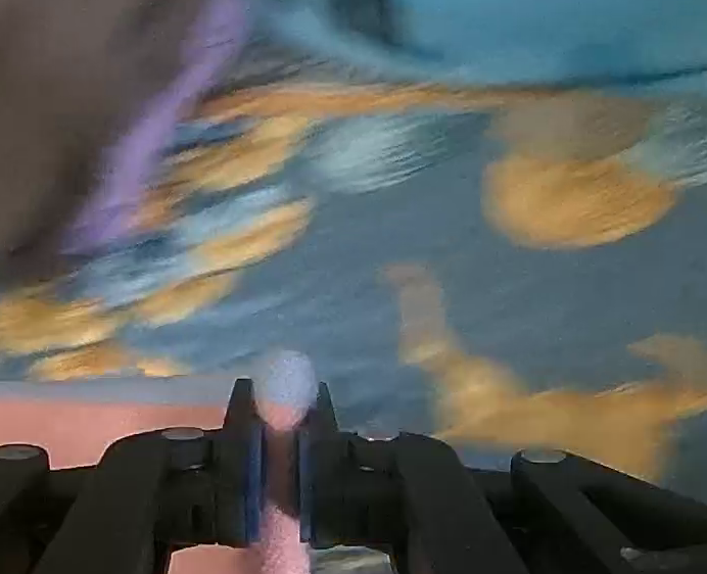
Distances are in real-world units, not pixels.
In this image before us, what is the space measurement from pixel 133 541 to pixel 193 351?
0.252 meters

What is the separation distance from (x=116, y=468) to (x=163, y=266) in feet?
0.903

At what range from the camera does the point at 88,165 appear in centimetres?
32.3

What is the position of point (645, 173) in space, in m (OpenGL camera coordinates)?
(0.141, 0.052, -0.343)

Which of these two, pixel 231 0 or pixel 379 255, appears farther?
pixel 231 0

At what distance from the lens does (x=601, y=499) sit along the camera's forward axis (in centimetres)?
8.1

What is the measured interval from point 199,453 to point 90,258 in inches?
11.28

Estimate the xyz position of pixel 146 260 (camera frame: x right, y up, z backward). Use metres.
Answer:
(-0.099, 0.012, -0.354)

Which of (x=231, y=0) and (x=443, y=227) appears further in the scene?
(x=231, y=0)

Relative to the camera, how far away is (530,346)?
0.294 metres

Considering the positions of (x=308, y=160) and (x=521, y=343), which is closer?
(x=521, y=343)

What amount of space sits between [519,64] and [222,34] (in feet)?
0.550

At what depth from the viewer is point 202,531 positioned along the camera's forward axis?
90 millimetres

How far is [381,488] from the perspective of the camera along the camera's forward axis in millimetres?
92

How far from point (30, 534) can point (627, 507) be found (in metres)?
0.066

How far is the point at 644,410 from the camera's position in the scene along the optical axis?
26.8 centimetres

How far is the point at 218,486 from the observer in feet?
0.298

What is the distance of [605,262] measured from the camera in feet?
1.034

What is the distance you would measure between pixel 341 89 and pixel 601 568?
1.224ft

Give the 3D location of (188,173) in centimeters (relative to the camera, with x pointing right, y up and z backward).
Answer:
(-8.7, 6.0, -38.9)

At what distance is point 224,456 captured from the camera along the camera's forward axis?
0.097m
